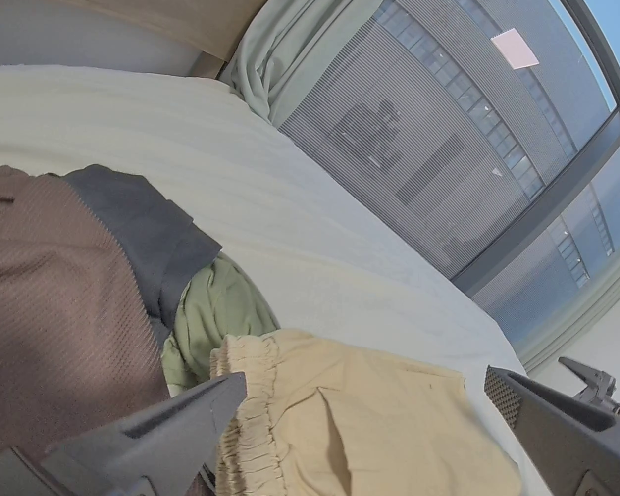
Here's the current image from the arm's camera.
Q1. Find the distance between the point at (563,196) and the camera. [cm] Roughly is fine. Tell me briefly.
A1. Looks like 95 cm.

Q2. Is the distance from the camera to the point at (297,135) smaller than the distance from the camera to the point at (447,357)? (yes/no)
A2. No.

Q3. Which is closer: the point at (552,447), the point at (542,328)? Tell me briefly.
A3. Going with the point at (552,447).

Q4. Is the point at (141,129) out past 14 cm from the camera? (yes/no)
A4. Yes.

